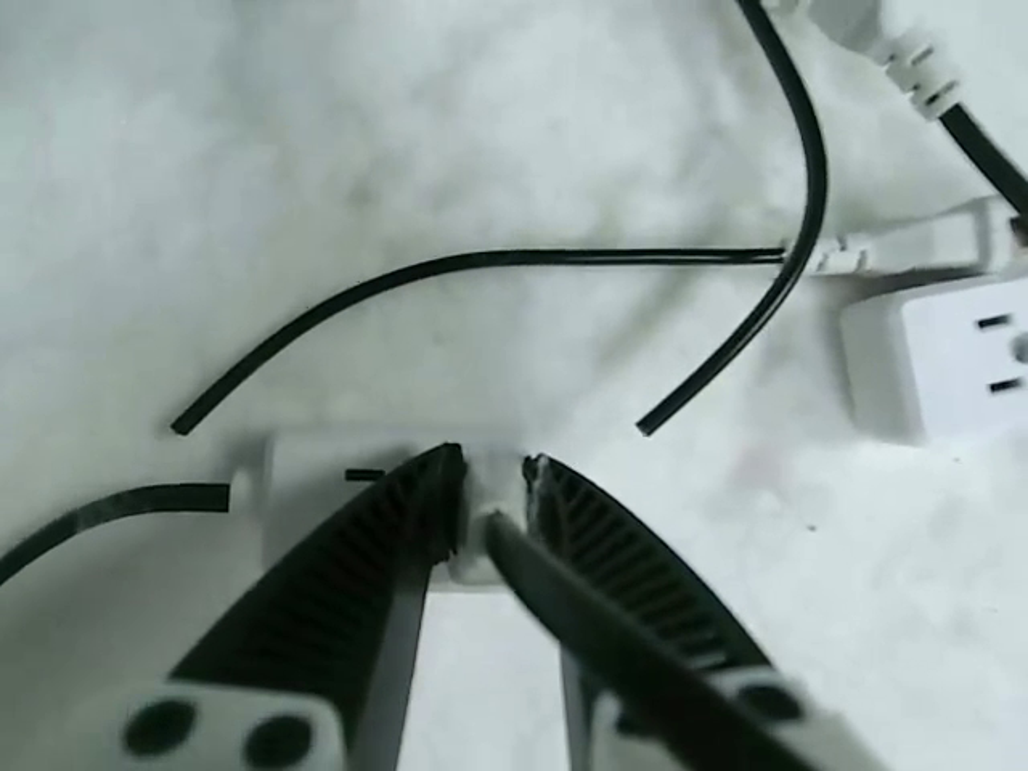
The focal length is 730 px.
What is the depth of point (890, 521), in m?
0.141
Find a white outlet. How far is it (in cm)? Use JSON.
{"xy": [937, 354], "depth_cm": 13.0}
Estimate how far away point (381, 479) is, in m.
0.121
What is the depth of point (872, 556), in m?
0.141
